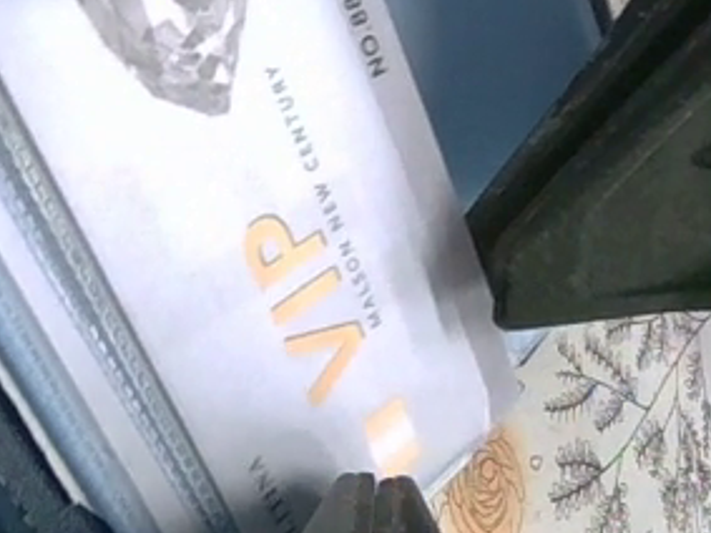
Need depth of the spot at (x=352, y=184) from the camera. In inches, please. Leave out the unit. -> 6.0
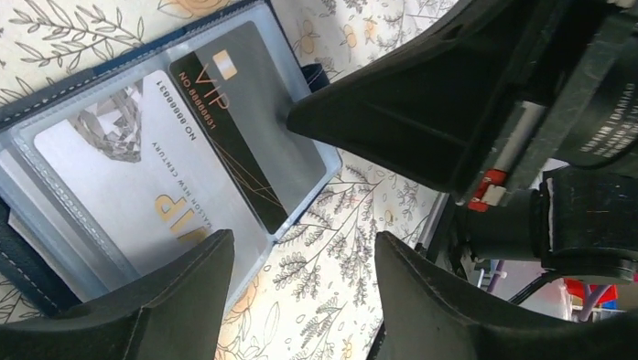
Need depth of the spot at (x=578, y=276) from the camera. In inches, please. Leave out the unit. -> 11.2
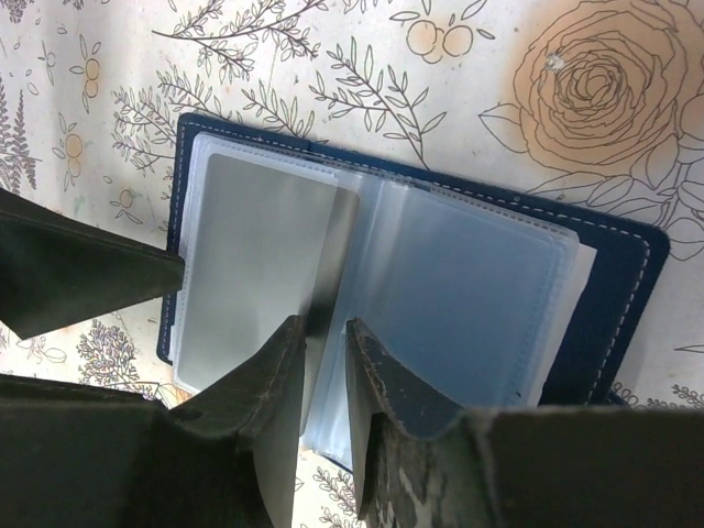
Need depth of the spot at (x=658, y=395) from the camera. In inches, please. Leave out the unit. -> 4.8
